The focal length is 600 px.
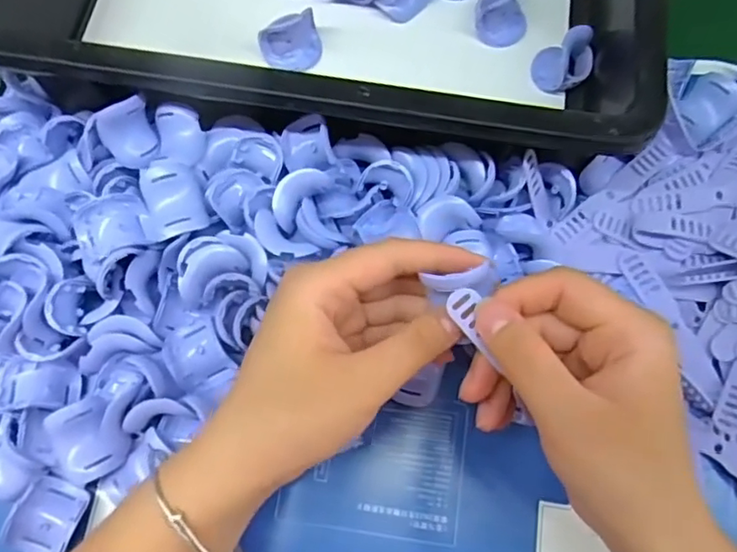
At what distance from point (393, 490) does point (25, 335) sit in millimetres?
203

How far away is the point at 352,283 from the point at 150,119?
17.2 cm

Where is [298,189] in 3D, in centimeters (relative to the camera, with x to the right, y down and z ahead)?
(-3.8, -4.7, 32.5)

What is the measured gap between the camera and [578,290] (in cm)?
23.6

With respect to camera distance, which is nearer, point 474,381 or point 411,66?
point 474,381

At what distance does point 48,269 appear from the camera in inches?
12.19

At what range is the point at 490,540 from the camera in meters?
0.304

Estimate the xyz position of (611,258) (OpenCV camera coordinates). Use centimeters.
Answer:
(13.6, -1.0, 33.5)

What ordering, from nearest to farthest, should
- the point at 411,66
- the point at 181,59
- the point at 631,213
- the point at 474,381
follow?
the point at 474,381, the point at 181,59, the point at 631,213, the point at 411,66

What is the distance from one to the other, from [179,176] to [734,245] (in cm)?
29.6

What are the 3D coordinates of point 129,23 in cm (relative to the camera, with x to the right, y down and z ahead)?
(-15.7, -16.5, 39.3)

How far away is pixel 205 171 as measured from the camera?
331 millimetres

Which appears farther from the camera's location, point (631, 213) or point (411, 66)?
point (411, 66)

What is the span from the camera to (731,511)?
0.307 m

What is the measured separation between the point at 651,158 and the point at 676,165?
0.015m

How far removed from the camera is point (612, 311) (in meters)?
0.230

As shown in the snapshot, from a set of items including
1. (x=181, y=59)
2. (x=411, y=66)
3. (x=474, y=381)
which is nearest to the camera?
(x=474, y=381)

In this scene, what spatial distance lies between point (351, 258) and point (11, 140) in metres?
0.241

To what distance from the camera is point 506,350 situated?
0.744 feet

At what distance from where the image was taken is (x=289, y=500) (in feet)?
1.018

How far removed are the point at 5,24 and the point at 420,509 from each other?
0.332m

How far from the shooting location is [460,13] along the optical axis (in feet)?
1.282

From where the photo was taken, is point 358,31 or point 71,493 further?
point 358,31
